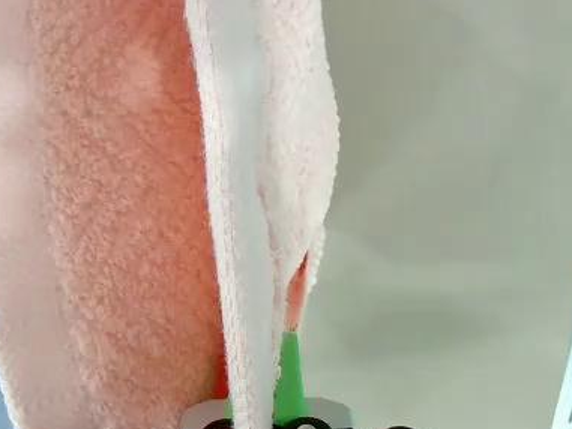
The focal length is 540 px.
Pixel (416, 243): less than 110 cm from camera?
Yes.

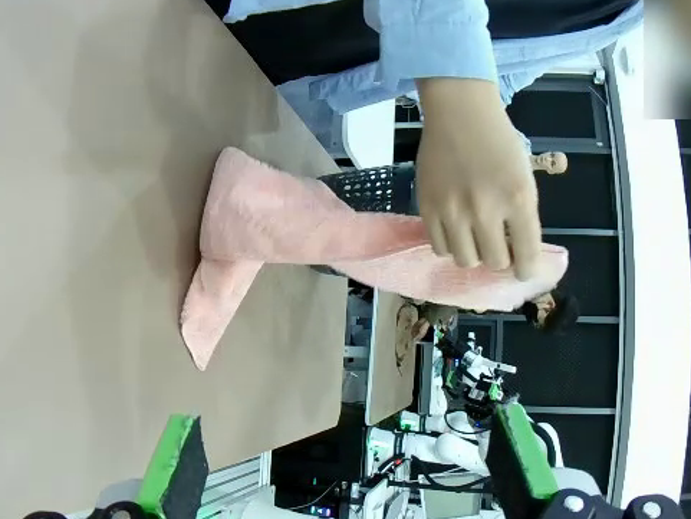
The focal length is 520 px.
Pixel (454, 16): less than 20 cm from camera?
No.

